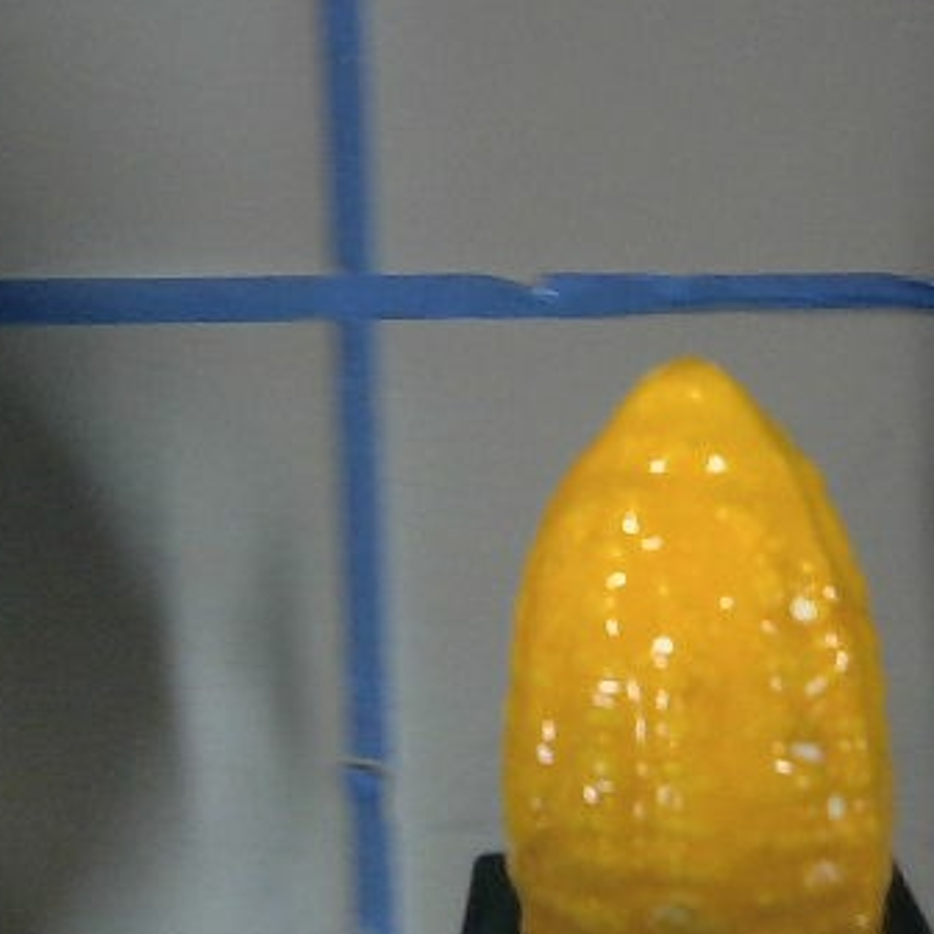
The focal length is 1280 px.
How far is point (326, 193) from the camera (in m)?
0.278
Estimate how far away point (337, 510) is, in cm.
28.2
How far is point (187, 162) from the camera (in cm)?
27.8
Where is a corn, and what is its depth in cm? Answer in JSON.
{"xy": [696, 776], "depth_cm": 12.2}
